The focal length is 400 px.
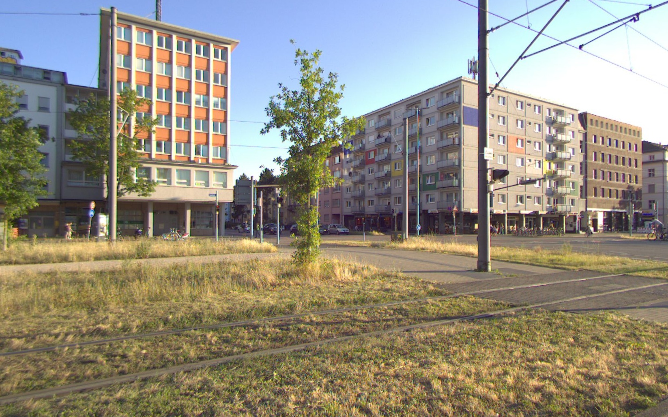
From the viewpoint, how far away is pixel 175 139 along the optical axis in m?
44.7

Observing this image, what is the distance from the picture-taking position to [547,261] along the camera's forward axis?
44.3ft

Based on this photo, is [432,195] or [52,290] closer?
[52,290]

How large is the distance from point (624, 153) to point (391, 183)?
162 feet

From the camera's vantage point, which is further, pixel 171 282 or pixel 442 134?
pixel 442 134

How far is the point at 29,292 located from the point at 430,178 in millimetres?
56448

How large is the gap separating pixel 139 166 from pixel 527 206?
55.4 m

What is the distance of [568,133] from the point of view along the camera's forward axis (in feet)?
230

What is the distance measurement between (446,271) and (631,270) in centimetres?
574

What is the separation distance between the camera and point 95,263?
40.3 ft

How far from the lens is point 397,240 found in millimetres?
21618

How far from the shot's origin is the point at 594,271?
12011 mm

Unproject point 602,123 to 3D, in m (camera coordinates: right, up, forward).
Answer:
(50.20, 15.24, 76.32)

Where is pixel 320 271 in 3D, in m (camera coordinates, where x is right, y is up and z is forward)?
(-0.36, -1.54, 10.14)

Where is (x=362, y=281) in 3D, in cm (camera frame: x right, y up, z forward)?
(67, -166, 939)

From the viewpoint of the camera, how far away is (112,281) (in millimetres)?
9129

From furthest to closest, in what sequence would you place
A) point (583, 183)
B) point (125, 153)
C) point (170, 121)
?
point (583, 183) → point (170, 121) → point (125, 153)

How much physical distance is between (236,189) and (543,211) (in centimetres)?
5450

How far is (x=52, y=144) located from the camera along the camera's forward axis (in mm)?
43804

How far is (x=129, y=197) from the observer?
44.1m

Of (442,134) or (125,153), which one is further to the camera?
(442,134)

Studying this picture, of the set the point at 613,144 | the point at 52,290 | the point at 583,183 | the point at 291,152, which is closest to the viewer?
the point at 52,290

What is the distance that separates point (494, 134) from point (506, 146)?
3.03 meters
